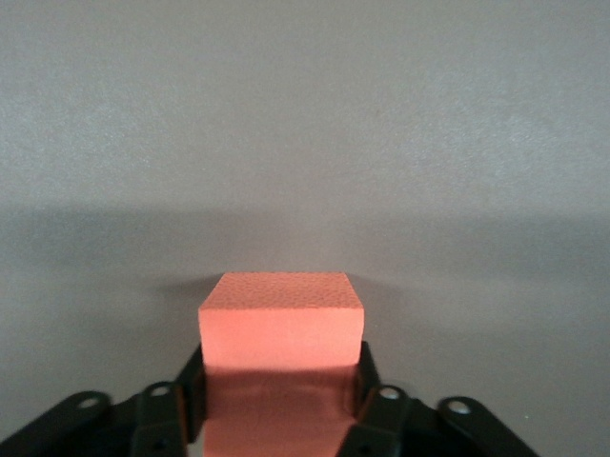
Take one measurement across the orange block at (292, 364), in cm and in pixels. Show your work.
Actual size ≈ 5.5 cm
Edges: (205, 364), (355, 364)
Size in the image = 355 − 205 = 150 px
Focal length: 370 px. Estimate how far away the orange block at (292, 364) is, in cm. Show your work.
Depth = focal length × actual size ÷ size in the image = 370 × 5.5 ÷ 150 = 13.6 cm
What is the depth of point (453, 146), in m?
0.178
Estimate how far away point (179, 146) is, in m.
0.176
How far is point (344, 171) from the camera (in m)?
0.179
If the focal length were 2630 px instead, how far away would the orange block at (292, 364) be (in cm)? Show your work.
Depth = focal length × actual size ÷ size in the image = 2630 × 5.5 ÷ 150 = 96.4 cm
